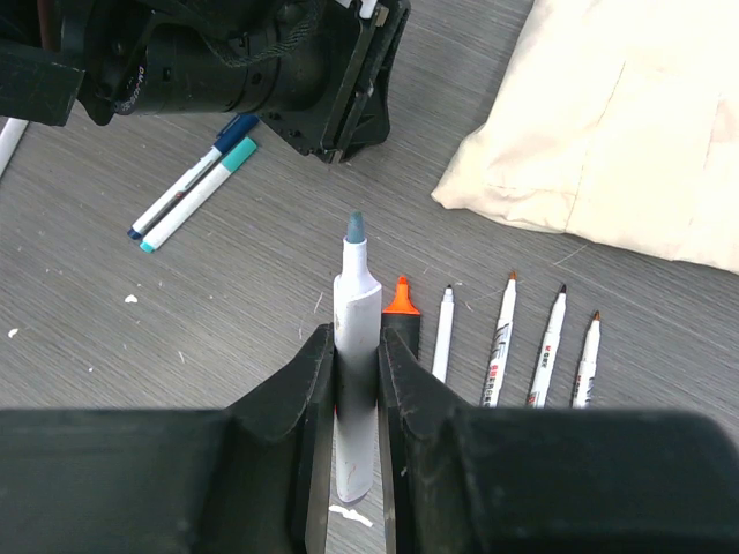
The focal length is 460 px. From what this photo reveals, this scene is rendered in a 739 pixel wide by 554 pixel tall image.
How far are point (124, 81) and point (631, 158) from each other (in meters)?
0.291

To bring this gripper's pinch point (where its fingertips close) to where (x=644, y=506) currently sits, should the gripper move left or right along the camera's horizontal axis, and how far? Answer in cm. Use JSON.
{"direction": "right", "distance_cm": 2.1}

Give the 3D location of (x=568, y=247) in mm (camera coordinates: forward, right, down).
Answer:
(324, 147, -25)

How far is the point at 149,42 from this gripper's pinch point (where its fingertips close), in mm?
131

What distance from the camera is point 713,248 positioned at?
27.8 cm

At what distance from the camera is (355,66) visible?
0.237 metres

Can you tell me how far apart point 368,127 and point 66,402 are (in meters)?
0.314

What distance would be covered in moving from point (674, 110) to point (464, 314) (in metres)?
0.188

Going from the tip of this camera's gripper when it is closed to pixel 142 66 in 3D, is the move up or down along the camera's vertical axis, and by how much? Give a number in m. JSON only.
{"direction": "up", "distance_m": 0.099}

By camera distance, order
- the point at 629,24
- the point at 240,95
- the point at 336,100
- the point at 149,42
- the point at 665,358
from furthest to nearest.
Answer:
the point at 665,358
the point at 629,24
the point at 336,100
the point at 240,95
the point at 149,42

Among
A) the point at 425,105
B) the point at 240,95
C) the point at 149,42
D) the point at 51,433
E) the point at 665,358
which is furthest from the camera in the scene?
the point at 425,105

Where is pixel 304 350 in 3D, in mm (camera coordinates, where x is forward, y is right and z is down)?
(118, -15, 18)

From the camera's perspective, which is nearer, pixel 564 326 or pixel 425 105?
pixel 564 326

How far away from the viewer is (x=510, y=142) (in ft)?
0.952

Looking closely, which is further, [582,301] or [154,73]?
[582,301]

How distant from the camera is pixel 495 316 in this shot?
0.322 metres

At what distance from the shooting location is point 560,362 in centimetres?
31.1

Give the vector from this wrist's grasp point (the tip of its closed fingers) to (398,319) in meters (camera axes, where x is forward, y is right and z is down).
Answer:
(0.165, 0.027, 0.008)

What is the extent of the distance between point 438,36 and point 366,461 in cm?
34.4

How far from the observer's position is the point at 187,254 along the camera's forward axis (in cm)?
36.1

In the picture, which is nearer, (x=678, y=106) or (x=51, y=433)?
(x=51, y=433)

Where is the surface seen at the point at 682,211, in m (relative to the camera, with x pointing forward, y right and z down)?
(0.280, 0.199, -0.044)

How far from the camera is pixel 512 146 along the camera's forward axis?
29.2cm

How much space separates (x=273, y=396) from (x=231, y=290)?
0.913 feet

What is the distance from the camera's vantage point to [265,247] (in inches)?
13.93

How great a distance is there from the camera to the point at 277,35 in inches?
7.92

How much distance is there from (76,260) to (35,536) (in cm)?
40.8
